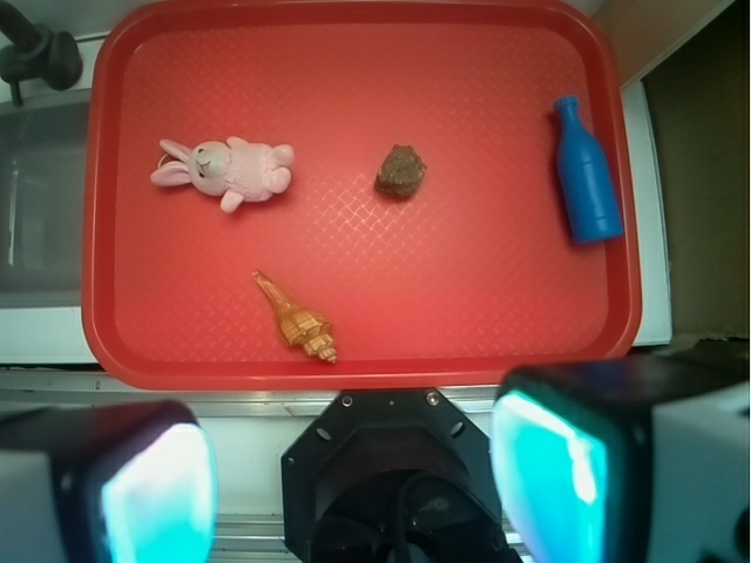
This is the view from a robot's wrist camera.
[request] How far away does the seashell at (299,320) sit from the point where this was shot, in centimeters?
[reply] Approximately 25.9 cm.
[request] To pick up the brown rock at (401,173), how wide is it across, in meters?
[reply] 0.030 m, roughly.
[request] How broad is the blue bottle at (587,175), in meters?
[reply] roughly 0.035 m
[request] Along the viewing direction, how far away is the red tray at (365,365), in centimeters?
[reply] The camera is 27.7 cm from the red tray at (365,365).
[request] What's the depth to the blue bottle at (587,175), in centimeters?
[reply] About 26.9 cm.
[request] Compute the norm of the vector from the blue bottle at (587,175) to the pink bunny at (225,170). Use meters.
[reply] 0.253 m
